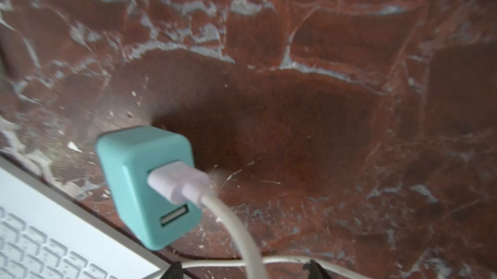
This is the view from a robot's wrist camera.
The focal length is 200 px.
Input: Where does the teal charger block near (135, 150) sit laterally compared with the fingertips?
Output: 40 mm left
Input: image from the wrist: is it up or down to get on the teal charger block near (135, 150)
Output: up
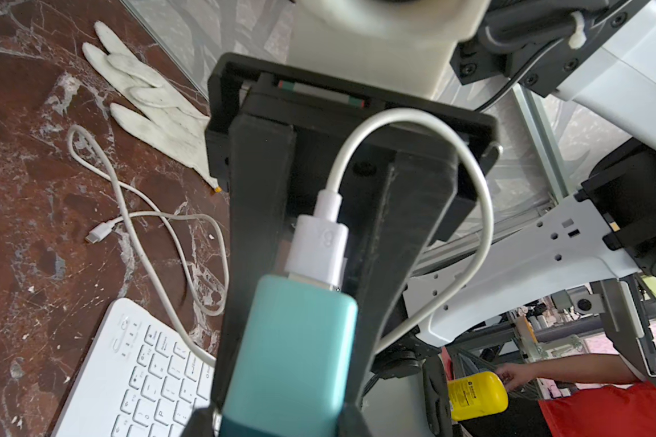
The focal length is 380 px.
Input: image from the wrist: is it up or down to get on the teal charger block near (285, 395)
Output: up
